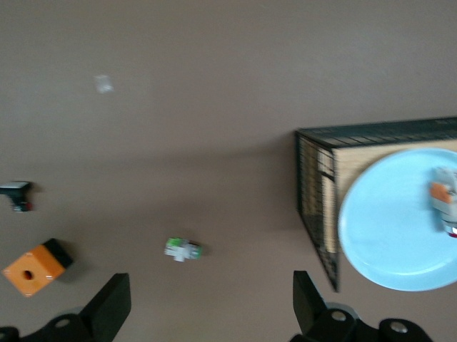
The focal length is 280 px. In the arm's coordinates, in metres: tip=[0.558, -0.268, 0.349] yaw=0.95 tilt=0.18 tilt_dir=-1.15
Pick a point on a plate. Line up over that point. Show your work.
Plate: pixel (393, 228)
Going straight down, the gripper lands at: (242, 161)
Offset right in the image: about 0.195 m
Offset up in the image: about -0.051 m
Image right, in the arm's axes = (cos(yaw), sin(yaw)) = (cos(0.95), sin(0.95)) = (0.582, 0.813)
Image up, in the arm's axes = (-sin(yaw), cos(yaw)) = (-0.813, 0.582)
Move = offset right * image right + offset up * image up = 0.195 * (0.582, 0.813) + (-0.051) * (-0.813, 0.582) = (0.155, 0.129) m
Goal = tip + move = (0.558, -0.268) + (0.155, 0.129) = (0.713, -0.139) m
Distance to move = sqrt(0.155^2 + 0.129^2) = 0.202 m
Already lined up (within 0.02 m)? 0.202 >= 0.02, so no
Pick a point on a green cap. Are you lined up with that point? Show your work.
Green cap: pixel (183, 249)
Going straight down, the gripper lands at: (242, 161)
Offset right in the image: about -0.111 m
Offset up in the image: about -0.166 m
Image right, in the arm's axes = (cos(yaw), sin(yaw)) = (cos(0.95), sin(0.95)) = (0.582, 0.813)
Image up, in the arm's axes = (-sin(yaw), cos(yaw)) = (-0.813, 0.582)
Move = offset right * image right + offset up * image up = -0.111 * (0.582, 0.813) + (-0.166) * (-0.813, 0.582) = (0.070, -0.187) m
Goal = tip + move = (0.558, -0.268) + (0.070, -0.187) = (0.628, -0.455) m
Distance to move = sqrt(0.070^2 + (-0.187)^2) = 0.200 m
Lined up (within 0.02 m)? 0.200 >= 0.02, so no
